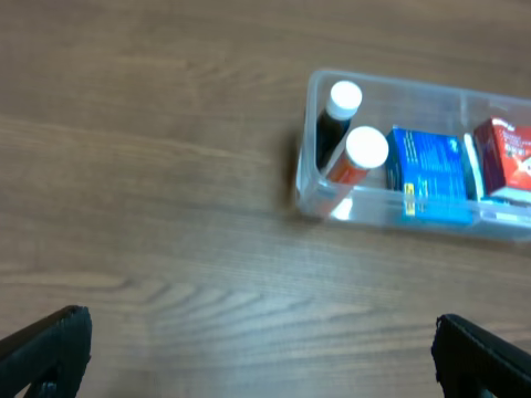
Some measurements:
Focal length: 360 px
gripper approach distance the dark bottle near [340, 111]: 0.26 m
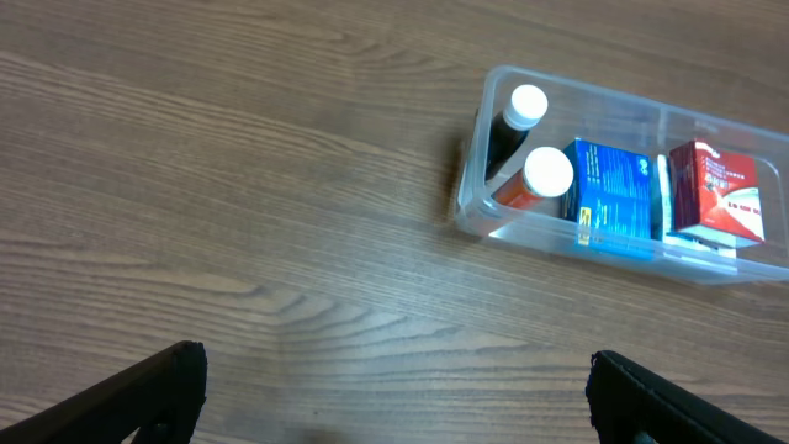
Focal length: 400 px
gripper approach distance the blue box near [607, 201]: 0.28 m
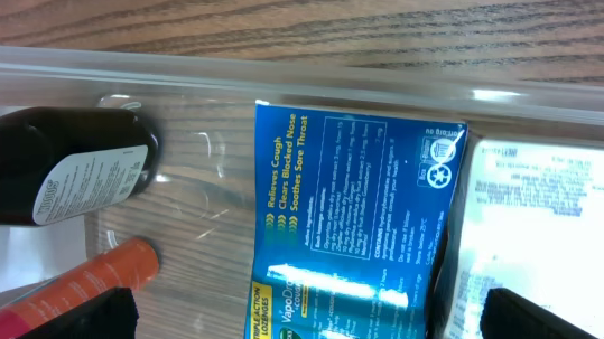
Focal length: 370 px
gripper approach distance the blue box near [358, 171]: 0.06 m
